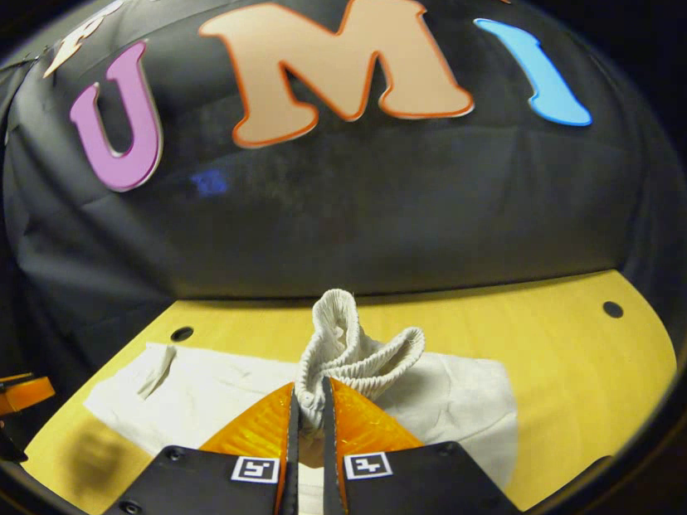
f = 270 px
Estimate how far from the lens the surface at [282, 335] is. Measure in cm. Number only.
42.4
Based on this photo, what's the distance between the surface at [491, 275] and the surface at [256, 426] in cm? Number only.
45.9
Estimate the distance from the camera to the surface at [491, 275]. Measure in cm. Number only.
42.4
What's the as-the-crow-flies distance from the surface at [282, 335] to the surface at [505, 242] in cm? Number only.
41.6
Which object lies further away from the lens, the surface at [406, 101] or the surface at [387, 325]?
surface at [387, 325]
